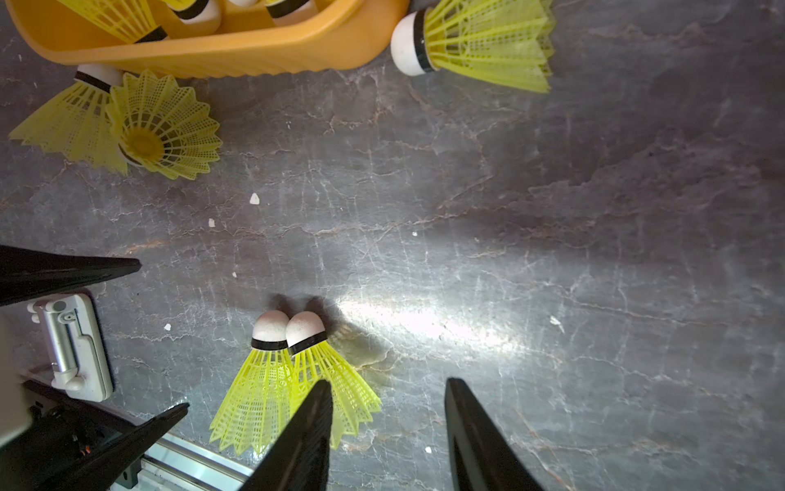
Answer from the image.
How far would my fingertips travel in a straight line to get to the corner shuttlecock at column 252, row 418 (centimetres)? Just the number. 14.0
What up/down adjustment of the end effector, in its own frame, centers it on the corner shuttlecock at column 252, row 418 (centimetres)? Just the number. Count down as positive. 9.3
